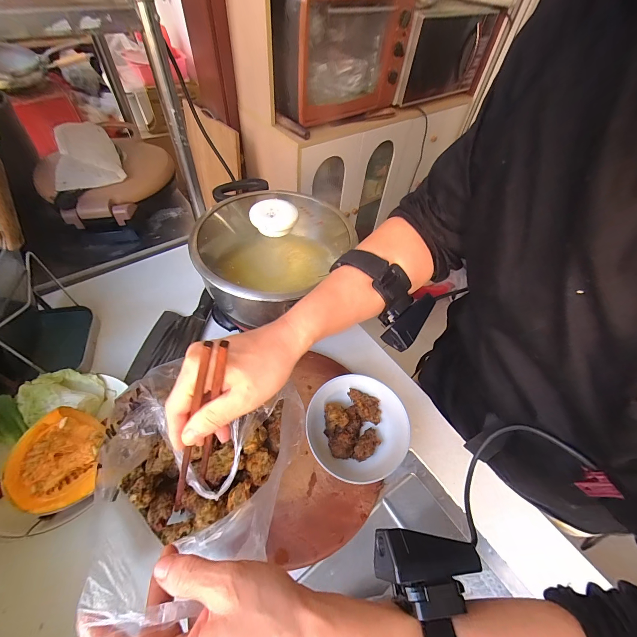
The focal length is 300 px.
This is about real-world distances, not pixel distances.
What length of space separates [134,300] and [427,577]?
0.61 m

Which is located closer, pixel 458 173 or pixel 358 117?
pixel 458 173

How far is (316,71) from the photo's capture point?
0.95 m

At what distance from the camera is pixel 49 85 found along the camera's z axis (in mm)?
1265

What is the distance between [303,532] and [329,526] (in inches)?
1.32

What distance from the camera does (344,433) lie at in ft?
1.30

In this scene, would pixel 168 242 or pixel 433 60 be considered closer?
pixel 168 242

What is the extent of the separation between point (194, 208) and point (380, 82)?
33.69 inches

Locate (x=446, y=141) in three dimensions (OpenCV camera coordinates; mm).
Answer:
(620, -856, 1437)

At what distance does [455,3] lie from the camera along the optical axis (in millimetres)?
1035

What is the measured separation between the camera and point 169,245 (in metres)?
0.65

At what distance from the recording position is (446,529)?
0.51 metres

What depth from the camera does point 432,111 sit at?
4.018 ft

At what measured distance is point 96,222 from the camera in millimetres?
594

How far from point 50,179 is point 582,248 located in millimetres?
905

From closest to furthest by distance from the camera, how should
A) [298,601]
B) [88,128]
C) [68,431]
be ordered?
[298,601]
[68,431]
[88,128]

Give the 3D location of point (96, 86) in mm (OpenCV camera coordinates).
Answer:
(-1082, -1133, 1450)

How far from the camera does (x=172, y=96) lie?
19.33 inches

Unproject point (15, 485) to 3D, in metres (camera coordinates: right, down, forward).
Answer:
(-0.342, 0.189, 0.335)

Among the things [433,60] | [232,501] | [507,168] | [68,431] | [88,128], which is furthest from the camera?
[433,60]

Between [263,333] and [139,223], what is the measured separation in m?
0.59

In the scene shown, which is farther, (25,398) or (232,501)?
(25,398)

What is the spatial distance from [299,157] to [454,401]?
34.98 inches
